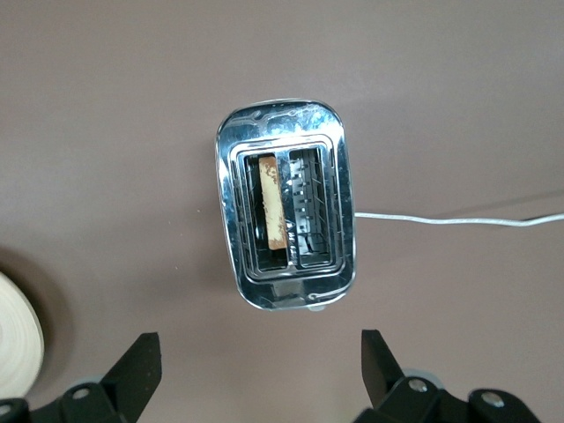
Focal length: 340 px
Prompt: how far away is the surface at (x=193, y=210) from the camera in this shot
(a) 0.57 m
(b) 1.22 m
Response: (a)

Prompt: depth check: the surface at (x=316, y=197) vs the surface at (x=505, y=347), which is farther
(a) the surface at (x=316, y=197)
(b) the surface at (x=505, y=347)
Response: (b)

Prompt: From where this photo was taken, how far away is the surface at (x=117, y=71)?
(a) 0.32 m
(b) 0.53 m
Response: (b)

